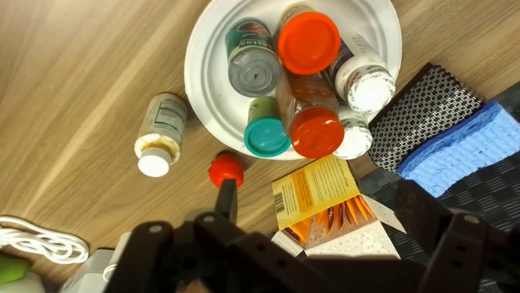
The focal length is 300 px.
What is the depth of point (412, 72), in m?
0.331
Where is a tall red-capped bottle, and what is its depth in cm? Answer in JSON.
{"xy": [317, 134], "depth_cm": 24.0}
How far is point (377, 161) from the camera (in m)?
0.336
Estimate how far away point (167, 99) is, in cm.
31.5
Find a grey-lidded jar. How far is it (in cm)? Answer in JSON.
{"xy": [254, 75], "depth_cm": 24.6}
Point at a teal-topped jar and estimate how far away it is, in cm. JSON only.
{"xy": [266, 136], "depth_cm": 31.1}
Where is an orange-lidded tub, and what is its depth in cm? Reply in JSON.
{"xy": [310, 42], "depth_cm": 24.4}
